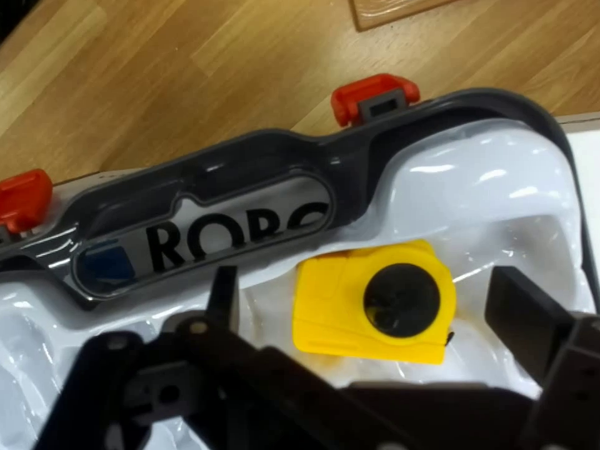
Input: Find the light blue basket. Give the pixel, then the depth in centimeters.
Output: I don't see any light blue basket in this image.
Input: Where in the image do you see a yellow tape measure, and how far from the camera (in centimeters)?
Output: [329, 306], 18.9 cm
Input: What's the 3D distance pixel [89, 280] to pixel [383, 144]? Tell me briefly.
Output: The vector from pixel [89, 280] to pixel [383, 144] has a length of 13.6 cm.
